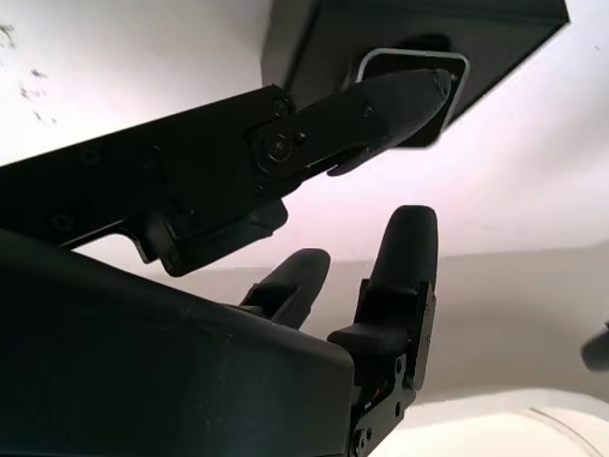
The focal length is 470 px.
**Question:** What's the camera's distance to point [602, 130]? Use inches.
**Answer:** 13.5

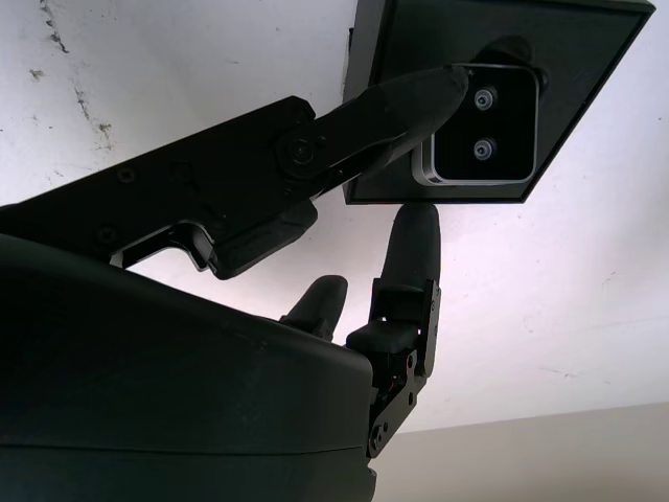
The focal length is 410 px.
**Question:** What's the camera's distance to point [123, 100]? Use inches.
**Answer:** 6.5

